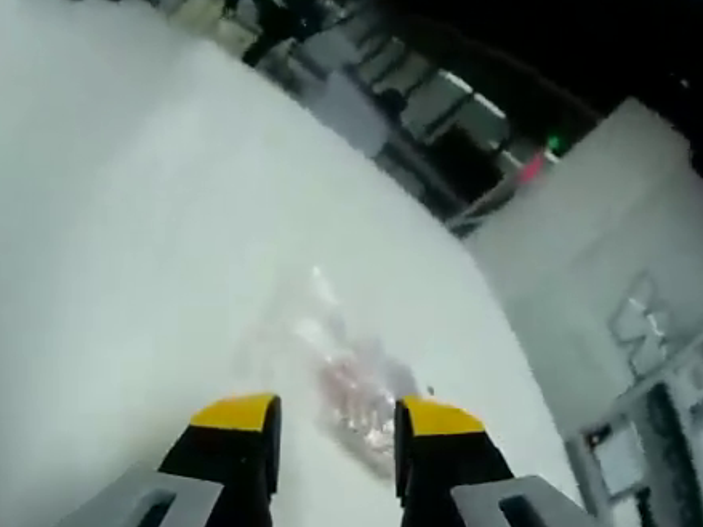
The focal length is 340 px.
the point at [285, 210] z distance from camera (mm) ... 274
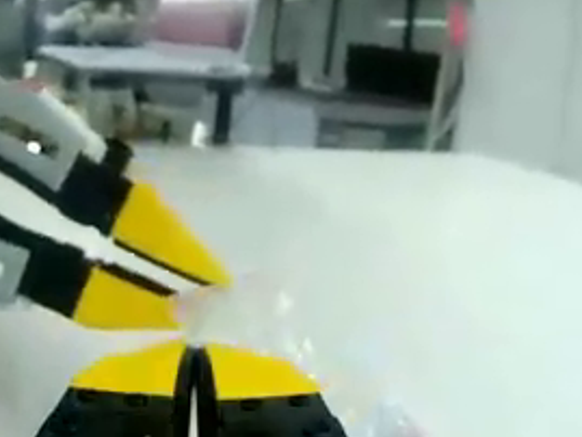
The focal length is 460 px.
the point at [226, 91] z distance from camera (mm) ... 827
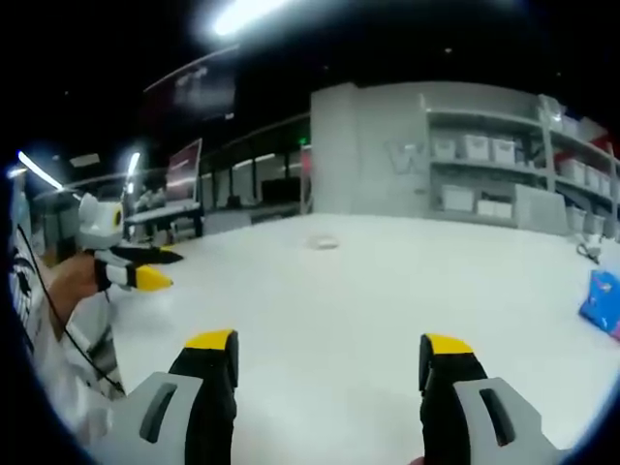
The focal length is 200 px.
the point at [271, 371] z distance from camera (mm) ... 146
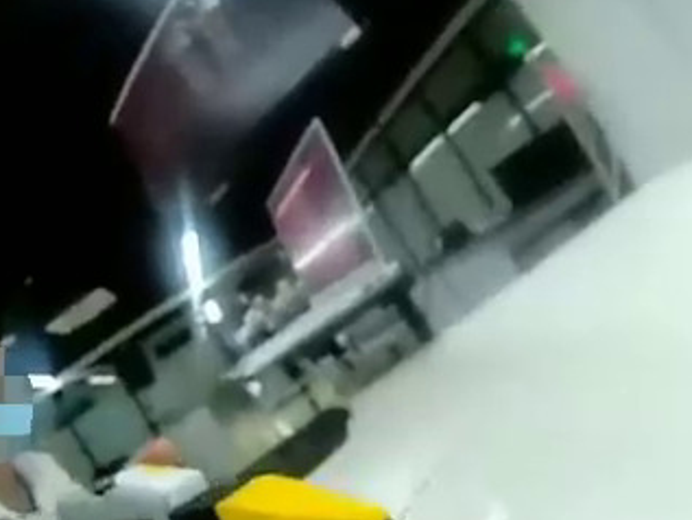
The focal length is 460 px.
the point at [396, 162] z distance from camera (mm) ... 4913
